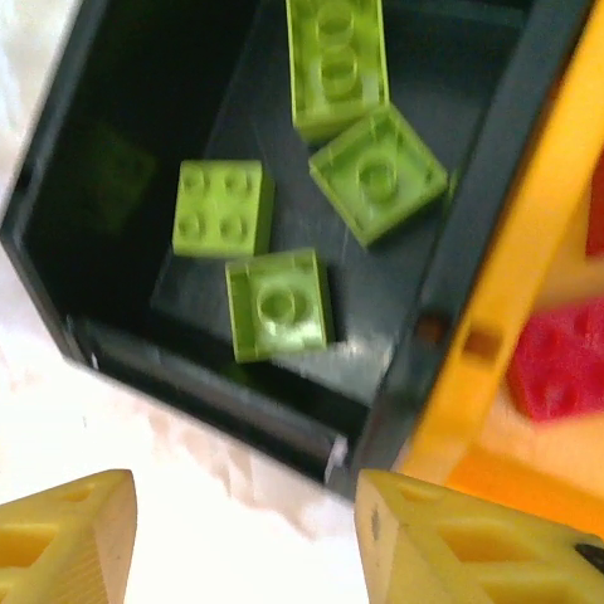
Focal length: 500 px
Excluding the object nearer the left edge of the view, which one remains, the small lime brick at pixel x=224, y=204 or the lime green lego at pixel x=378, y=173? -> the lime green lego
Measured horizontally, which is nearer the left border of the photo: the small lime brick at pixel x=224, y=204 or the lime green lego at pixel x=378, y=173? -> the small lime brick
